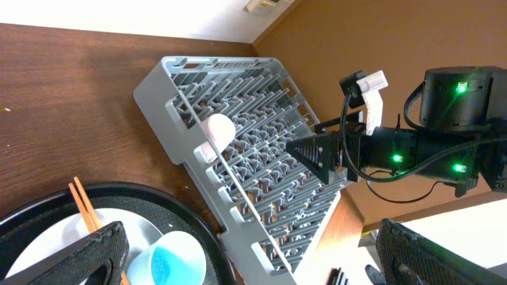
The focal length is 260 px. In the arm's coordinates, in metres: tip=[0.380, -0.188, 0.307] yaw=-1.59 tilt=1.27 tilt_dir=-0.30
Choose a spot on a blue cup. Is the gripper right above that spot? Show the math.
Blue cup: at (169, 264)
Where the gripper would land: below the image
Gap right in the image ≈ 0.099 m
Gap up in the image ≈ 0.063 m
Image right, in the arm's axes = (cos(yaw), sin(yaw)) = (cos(-1.59), sin(-1.59)) = (-0.019, -1.000)
Image up, in the arm's axes = (-sin(yaw), cos(yaw)) = (1.000, -0.019)
Move = gap right × image right + gap up × image up = 0.099 × (-0.019, -1.000) + 0.063 × (1.000, -0.019) = (0.061, -0.100) m
New position = tip + move = (0.380, -0.188) + (0.061, -0.100) = (0.441, -0.288) m
Distance to move = √(0.061² + (-0.100)²) = 0.117 m
Lined up (within 0.02 m)? 0.117 ≥ 0.02, so no
